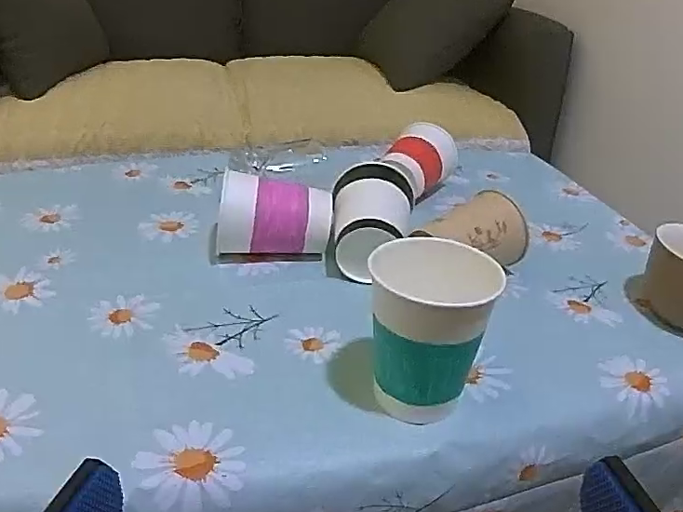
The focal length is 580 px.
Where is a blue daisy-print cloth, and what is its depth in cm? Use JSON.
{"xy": [64, 317], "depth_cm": 38.7}
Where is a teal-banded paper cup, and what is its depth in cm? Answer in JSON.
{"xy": [436, 289], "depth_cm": 30.1}
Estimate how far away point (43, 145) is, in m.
0.87
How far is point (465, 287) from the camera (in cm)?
30.4
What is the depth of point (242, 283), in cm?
45.0
